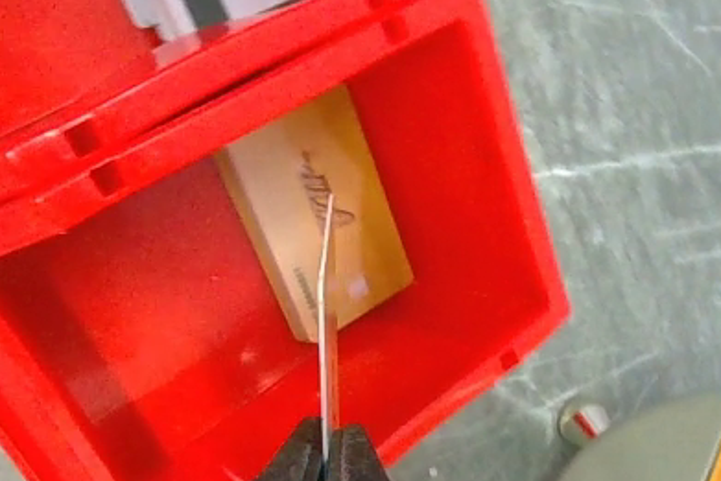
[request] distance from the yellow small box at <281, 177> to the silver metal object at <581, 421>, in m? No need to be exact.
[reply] 0.21
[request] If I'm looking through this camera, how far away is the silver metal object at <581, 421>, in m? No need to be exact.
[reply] 0.37
